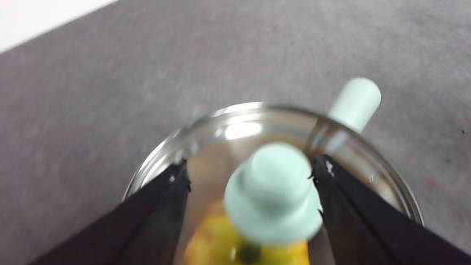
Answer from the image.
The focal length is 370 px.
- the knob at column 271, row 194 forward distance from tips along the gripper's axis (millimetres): 31
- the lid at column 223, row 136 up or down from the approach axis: down
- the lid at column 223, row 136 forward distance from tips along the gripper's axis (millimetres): 106
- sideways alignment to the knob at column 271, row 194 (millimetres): right 7
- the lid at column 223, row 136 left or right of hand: left
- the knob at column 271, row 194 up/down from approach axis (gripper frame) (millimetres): down 34
